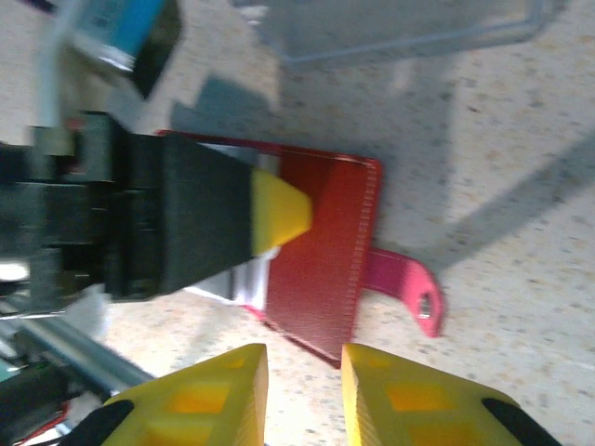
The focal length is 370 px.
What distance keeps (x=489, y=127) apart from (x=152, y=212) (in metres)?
0.134

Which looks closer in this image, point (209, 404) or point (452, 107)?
point (209, 404)

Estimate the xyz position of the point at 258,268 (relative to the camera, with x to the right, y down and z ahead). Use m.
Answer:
(-0.023, 0.024, 0.209)

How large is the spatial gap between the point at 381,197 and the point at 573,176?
0.073m

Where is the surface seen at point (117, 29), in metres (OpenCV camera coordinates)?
(-0.069, -0.075, 0.137)

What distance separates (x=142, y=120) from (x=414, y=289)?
8.22 inches

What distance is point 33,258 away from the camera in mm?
111

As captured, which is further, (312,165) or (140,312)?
(140,312)

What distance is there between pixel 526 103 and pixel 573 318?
0.084 metres

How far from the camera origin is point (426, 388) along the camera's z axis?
2.74 inches

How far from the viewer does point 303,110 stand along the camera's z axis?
183mm

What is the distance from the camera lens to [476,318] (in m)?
0.159

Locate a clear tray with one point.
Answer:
[400,28]

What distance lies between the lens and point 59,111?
5.58 inches

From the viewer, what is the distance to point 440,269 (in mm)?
163

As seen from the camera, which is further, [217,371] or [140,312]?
[140,312]

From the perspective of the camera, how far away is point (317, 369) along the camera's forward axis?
212 millimetres

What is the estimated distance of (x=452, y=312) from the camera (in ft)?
0.538
